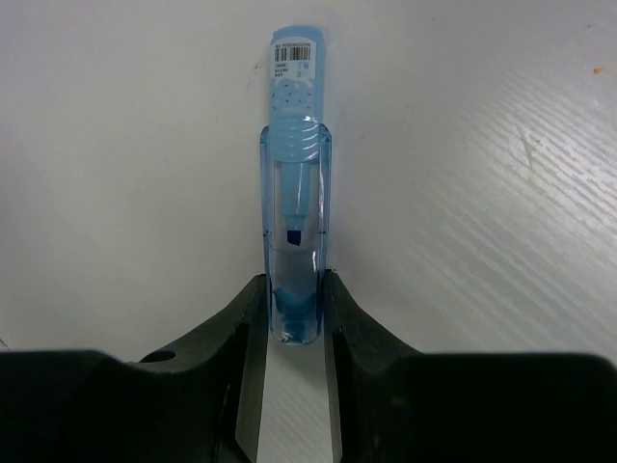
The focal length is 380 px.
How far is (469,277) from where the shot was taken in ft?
0.451

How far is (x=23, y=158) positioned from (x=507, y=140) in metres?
0.216

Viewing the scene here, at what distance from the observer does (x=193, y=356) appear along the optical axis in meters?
0.074

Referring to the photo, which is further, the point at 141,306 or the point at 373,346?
the point at 141,306

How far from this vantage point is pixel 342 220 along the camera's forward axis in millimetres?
148

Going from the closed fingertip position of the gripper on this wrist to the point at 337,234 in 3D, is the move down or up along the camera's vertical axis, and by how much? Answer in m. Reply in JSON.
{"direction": "up", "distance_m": 0.019}

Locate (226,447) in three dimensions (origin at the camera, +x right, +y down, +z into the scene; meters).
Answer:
(-0.018, 0.047, 0.083)

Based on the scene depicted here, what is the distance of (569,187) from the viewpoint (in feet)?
0.419

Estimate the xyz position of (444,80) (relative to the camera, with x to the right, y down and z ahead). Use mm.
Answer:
(48, -55, 135)

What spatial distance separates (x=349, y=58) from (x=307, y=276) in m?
0.083

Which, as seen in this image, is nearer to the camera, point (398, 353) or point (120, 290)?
point (398, 353)

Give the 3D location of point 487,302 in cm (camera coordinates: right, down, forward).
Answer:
(6.4, 2.5, 13.7)

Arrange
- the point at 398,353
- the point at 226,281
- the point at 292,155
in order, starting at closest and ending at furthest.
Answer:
1. the point at 398,353
2. the point at 292,155
3. the point at 226,281

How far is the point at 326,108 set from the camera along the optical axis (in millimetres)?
146

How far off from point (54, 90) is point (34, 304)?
10.5 centimetres

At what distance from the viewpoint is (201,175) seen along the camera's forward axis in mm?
161

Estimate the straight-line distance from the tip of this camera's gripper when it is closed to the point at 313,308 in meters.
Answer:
0.012

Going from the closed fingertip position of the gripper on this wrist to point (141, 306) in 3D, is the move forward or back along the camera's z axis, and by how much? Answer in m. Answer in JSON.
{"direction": "forward", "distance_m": 0.024}

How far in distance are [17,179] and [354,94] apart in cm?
16.9

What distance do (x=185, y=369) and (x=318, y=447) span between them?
0.118 m

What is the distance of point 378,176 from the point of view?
143 mm

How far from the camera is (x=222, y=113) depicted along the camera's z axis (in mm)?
157

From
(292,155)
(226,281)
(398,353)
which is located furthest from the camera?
(226,281)

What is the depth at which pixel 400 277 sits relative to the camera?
144mm

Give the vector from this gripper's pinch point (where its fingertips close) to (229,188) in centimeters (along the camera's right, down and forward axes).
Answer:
(-2.8, -3.8, 0.9)

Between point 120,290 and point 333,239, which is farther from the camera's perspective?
point 120,290
